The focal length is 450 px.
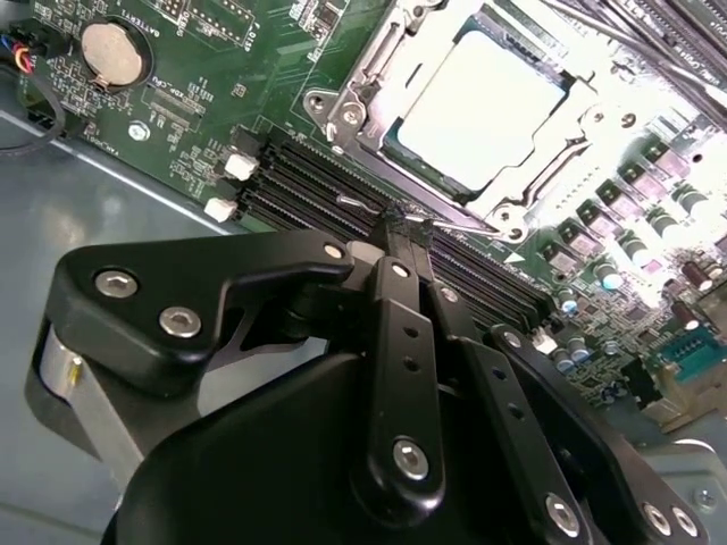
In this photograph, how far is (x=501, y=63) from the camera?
0.14 metres

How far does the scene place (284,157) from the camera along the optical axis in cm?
17.0

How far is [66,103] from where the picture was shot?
166 millimetres

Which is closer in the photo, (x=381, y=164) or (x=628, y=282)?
(x=381, y=164)

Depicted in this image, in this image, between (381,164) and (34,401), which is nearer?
(34,401)

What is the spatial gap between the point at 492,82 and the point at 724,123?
82 mm

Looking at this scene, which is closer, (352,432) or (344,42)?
(352,432)

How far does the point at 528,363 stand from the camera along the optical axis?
0.11m

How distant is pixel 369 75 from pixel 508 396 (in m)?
0.11

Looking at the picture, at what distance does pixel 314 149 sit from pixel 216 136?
0.122ft

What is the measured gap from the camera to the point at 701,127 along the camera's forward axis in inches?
6.13

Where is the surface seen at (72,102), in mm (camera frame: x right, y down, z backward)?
(-108, -62, -166)

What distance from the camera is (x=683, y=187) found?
0.553ft

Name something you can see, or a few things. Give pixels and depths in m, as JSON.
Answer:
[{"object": "cpu cover", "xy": [568, 143], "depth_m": 0.159}, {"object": "green motherboard", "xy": [172, 102], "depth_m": 0.164}]

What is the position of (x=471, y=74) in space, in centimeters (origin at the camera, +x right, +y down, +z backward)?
(3.5, -6.3, -14.4)

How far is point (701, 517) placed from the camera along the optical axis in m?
0.17

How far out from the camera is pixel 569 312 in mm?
207

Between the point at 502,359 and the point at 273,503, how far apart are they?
0.06 meters
